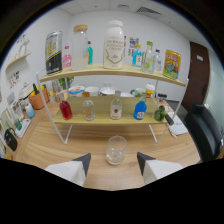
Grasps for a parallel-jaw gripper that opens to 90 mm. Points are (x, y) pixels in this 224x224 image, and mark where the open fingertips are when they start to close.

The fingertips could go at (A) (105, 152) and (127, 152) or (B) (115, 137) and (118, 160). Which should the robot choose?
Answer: A

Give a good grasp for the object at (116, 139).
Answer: [[104, 145], [129, 149]]

